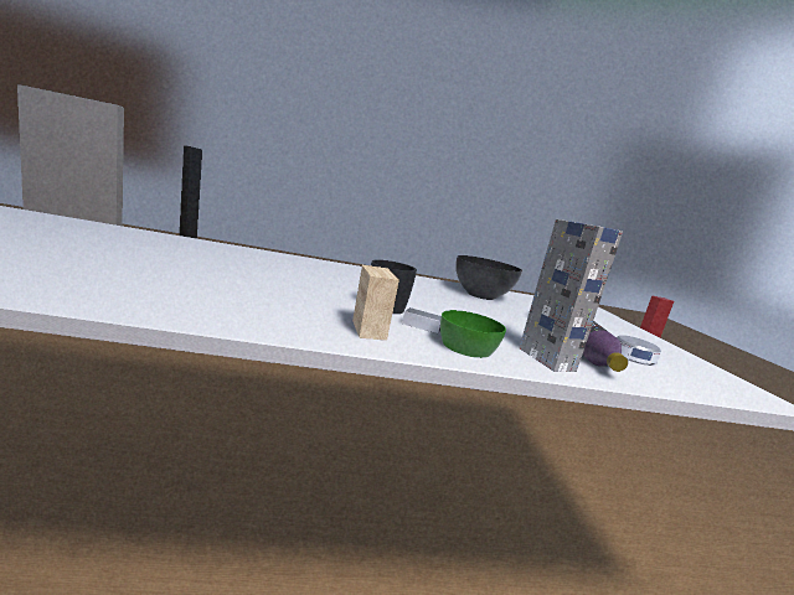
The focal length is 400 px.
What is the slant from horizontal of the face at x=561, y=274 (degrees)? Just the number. 90
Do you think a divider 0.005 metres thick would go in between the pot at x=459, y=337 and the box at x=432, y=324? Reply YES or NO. YES
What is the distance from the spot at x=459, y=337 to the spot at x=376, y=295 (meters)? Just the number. 0.153
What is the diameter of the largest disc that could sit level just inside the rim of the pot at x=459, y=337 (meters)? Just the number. 0.110
